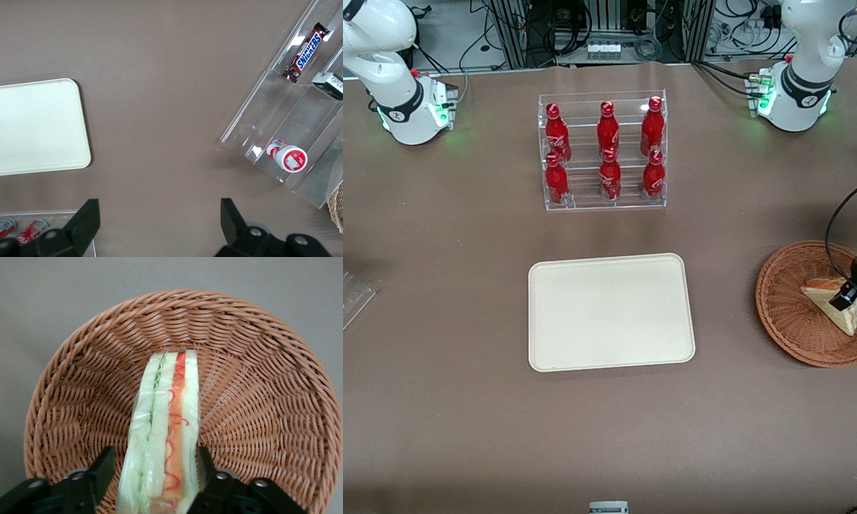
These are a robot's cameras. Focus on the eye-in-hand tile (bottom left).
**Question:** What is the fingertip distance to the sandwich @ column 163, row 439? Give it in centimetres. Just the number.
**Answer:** 3.0

